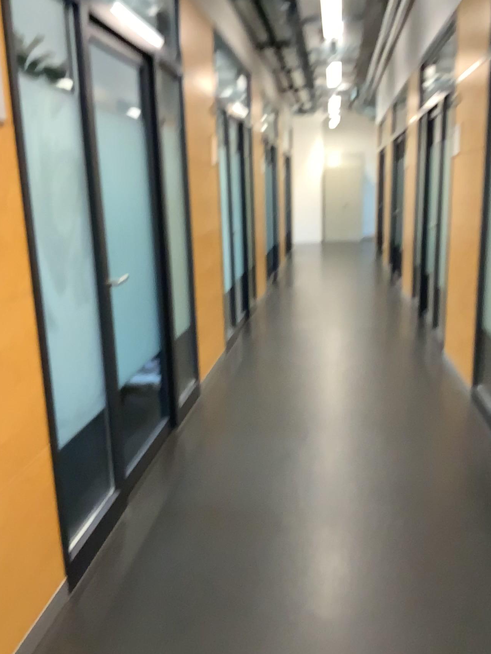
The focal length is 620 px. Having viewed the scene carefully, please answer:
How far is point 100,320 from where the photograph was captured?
2524 mm

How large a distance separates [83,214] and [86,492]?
4.09 ft

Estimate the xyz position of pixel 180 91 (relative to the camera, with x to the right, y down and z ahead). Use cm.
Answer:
(-40, -146, 387)

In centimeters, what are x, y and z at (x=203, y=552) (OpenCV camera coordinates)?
(-16, 88, 238)

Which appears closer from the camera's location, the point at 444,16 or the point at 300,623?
the point at 300,623

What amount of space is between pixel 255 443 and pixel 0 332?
1.92m

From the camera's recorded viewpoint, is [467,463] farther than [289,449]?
No

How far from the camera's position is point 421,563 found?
2279 millimetres

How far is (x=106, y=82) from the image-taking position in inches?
157

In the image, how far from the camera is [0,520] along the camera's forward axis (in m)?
1.73

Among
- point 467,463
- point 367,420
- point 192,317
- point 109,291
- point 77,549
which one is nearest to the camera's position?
point 77,549

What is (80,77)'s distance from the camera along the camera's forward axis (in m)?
2.35

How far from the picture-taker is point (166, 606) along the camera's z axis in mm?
2074

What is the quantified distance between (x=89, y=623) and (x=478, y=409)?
2.56 m

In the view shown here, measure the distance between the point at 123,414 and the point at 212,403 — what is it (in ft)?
1.91

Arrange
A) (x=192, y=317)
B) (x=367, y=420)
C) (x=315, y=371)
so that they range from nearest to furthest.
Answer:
(x=367, y=420), (x=192, y=317), (x=315, y=371)

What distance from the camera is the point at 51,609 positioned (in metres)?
2.04

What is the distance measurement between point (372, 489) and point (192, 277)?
1.93m

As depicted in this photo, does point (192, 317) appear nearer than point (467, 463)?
No

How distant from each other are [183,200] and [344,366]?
178 cm

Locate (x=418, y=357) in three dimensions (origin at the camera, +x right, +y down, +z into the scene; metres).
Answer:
(1.37, 0.24, 4.87)

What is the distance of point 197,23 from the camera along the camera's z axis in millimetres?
4082

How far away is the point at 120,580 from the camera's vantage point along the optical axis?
223 centimetres
